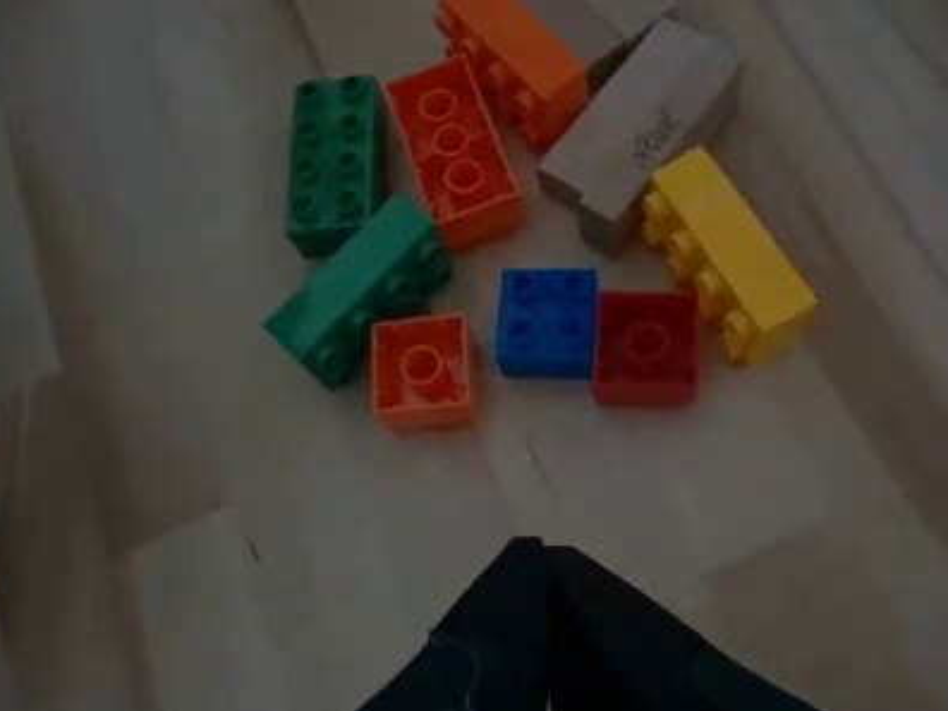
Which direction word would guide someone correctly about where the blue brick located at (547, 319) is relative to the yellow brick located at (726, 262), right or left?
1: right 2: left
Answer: 2
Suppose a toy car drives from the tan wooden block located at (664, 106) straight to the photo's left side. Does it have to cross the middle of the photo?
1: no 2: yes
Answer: 2
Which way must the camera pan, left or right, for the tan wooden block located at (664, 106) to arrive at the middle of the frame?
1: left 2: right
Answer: 2
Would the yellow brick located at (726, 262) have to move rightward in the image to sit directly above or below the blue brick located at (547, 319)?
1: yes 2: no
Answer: 2
